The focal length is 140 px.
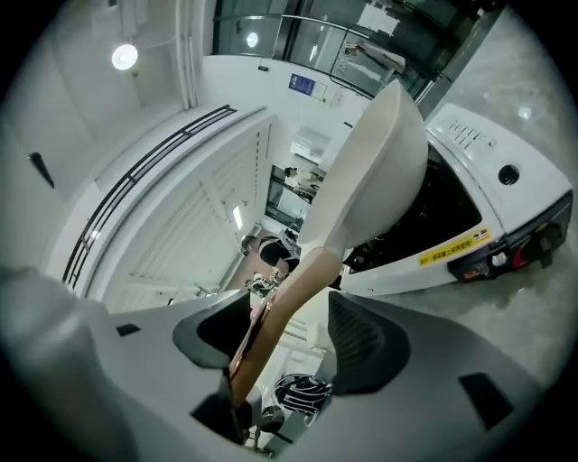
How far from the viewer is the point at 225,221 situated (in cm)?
328.4

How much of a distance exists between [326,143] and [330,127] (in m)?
0.29

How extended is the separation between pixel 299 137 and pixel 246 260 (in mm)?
4929

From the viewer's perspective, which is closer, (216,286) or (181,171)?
(181,171)

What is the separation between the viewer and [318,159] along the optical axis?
7.958ft

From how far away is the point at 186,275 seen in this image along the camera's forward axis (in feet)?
9.38

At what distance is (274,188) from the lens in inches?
184.93

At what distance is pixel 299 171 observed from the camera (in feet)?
8.78

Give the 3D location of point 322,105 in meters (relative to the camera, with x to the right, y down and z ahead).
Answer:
(0.553, -2.054, 1.816)

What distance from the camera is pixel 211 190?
2.14 m

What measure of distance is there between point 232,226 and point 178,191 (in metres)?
2.63

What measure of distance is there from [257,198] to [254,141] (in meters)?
2.50

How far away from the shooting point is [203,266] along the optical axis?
11.961 ft

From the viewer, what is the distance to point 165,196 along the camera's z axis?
1212 millimetres

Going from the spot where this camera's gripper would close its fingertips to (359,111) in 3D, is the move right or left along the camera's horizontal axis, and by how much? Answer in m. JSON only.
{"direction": "right", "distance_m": 1.116}

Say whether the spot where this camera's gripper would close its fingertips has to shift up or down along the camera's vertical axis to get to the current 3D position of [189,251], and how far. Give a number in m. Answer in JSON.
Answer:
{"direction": "down", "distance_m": 0.485}

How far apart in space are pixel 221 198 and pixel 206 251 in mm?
1597

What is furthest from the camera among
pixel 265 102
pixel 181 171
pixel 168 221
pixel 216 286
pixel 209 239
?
pixel 216 286

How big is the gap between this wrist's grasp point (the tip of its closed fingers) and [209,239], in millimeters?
3814

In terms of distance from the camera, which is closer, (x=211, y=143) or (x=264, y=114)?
(x=211, y=143)

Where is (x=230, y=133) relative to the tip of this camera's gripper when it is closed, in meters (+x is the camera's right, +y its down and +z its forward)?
(-0.907, -1.504, 1.665)

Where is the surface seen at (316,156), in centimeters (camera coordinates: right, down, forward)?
(50.3, -133.5, 240.0)

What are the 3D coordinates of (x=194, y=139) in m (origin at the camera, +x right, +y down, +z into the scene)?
(-1.316, -1.211, 1.469)

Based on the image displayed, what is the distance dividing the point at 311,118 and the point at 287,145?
0.85 meters

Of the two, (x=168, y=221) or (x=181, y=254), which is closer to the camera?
(x=168, y=221)

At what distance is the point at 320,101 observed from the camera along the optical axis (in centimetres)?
177.9

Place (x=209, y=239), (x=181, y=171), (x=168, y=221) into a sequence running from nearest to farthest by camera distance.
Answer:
(x=181, y=171) → (x=168, y=221) → (x=209, y=239)
